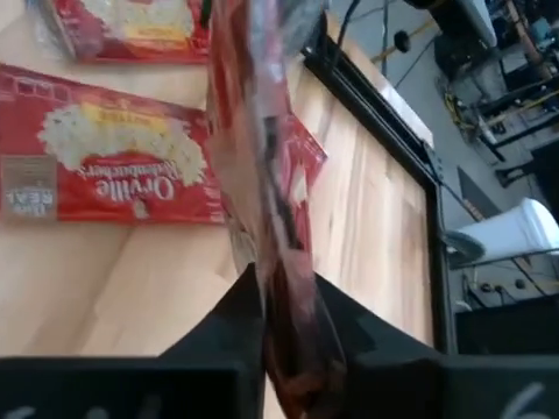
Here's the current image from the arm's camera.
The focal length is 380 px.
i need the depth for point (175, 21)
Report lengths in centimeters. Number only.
33.0
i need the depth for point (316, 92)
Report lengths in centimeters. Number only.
49.7
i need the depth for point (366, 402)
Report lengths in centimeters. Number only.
5.8
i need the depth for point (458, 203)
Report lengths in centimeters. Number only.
323.2
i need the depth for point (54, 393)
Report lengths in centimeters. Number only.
3.3
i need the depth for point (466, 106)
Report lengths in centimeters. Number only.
410.9
